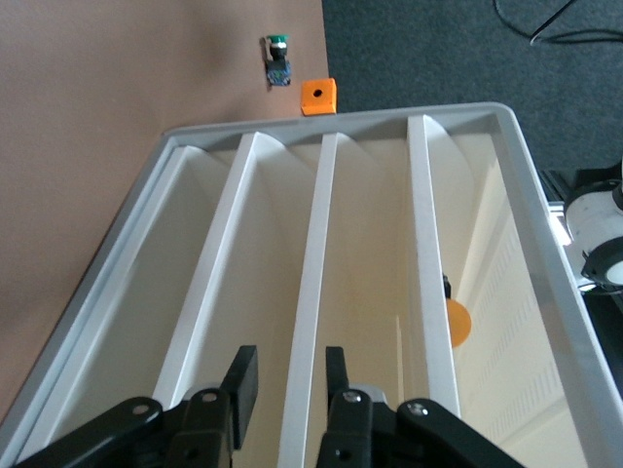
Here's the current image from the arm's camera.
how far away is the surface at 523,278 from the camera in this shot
Roughly 0.262 meters.

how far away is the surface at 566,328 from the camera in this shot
Roughly 0.181 meters.

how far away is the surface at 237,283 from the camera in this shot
Roughly 0.281 meters.

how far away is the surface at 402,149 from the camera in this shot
Roughly 0.314 meters.

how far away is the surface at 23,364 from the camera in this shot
Roughly 0.205 meters.

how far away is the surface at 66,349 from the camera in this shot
Roughly 0.220 meters.

